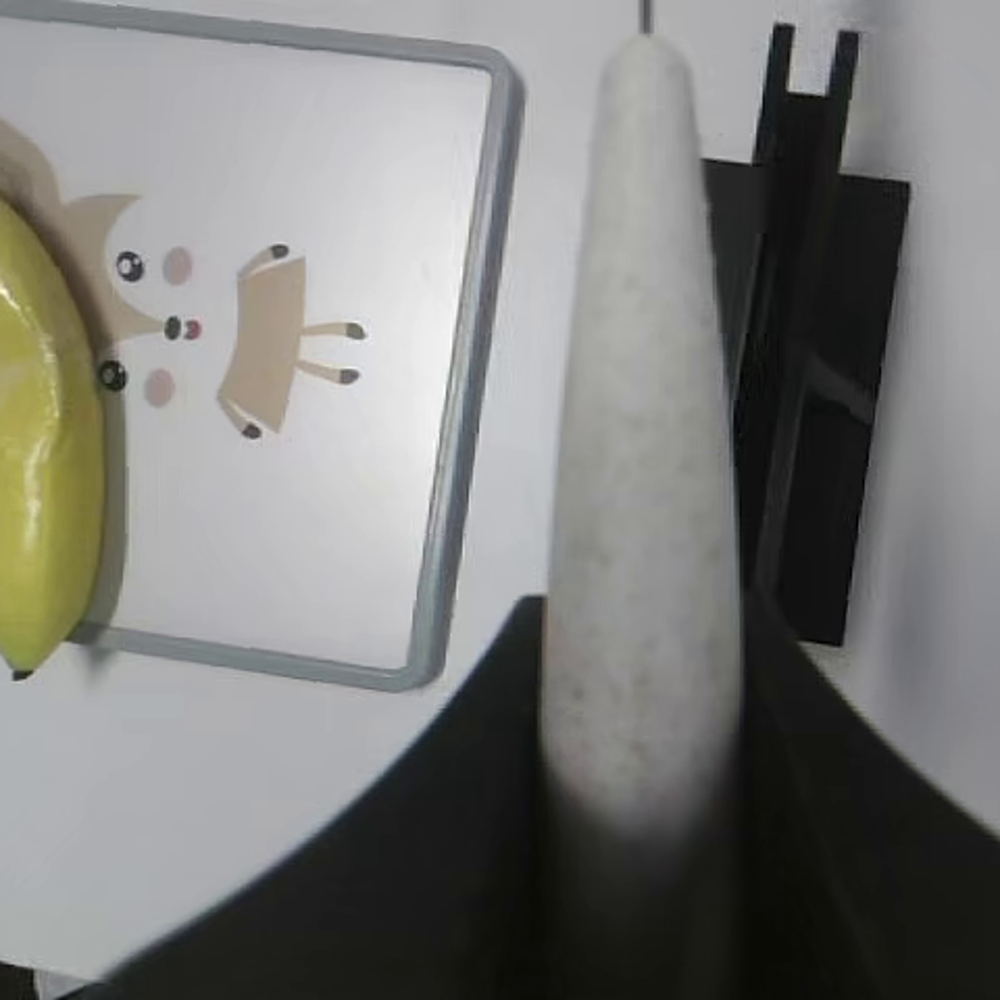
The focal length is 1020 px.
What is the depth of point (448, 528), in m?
0.35
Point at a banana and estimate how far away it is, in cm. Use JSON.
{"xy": [40, 405], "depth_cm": 32.7}
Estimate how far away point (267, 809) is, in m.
0.36
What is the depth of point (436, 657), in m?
0.35
